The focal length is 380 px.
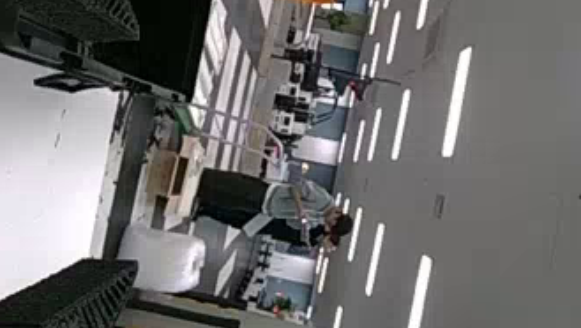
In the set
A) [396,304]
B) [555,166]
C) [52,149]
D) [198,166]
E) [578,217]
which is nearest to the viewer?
[52,149]

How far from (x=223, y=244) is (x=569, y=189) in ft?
18.192

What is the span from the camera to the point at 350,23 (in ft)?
40.709

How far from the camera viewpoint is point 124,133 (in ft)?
7.457

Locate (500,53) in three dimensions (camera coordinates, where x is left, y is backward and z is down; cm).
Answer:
(-203.1, -369.5, -107.2)

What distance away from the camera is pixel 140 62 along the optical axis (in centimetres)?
54.4

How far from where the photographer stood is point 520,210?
9.373ft

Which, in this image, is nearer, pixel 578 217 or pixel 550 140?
pixel 578 217

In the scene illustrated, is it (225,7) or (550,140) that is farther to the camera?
(225,7)

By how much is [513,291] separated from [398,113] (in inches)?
196.82

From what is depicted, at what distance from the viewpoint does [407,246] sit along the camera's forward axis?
17.523 ft

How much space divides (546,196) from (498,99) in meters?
1.286

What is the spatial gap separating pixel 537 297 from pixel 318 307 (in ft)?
31.959

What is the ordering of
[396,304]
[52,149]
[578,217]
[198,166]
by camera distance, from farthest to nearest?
1. [396,304]
2. [198,166]
3. [578,217]
4. [52,149]

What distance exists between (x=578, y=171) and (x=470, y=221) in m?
1.369

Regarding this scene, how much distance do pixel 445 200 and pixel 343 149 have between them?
7.604 m

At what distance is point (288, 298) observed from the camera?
11541 millimetres

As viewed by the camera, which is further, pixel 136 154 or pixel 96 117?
pixel 136 154

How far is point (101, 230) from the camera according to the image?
2233 mm

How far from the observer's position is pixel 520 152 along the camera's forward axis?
303.0 cm

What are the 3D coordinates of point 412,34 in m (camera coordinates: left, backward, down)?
(-2.417, -7.562, -2.588)

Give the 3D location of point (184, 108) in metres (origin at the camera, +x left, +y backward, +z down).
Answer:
(0.736, -2.629, -0.388)

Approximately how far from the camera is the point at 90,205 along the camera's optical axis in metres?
0.618
